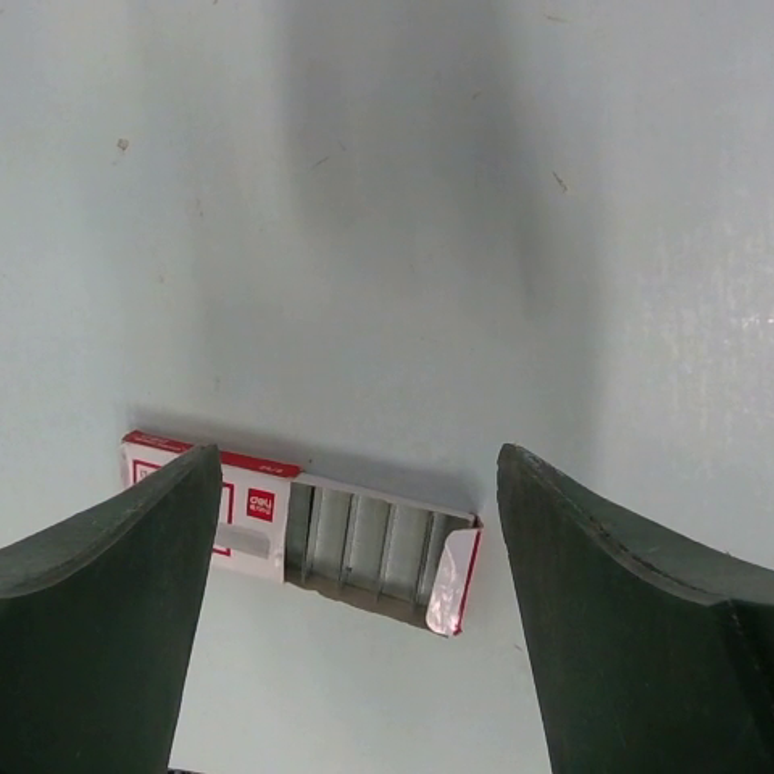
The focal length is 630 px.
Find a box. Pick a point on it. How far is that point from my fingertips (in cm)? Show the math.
Where the fingertips would meet: at (357, 463), depth: about 14.9 cm
Box: at (389, 555), depth: about 20.1 cm
Forward = object depth - fingertip depth = 20.1 - 14.9 = 5.2 cm
Right of the fingertips: about 1.0 cm
Down from the fingertips: about 3.5 cm
Total distance = sqrt(forward^2 + right^2 + down^2) = sqrt(5.2^2 + 1.0^2 + 3.5^2) = 6.3 cm
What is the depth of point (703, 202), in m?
0.158
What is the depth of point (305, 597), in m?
0.223
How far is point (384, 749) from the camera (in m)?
0.225
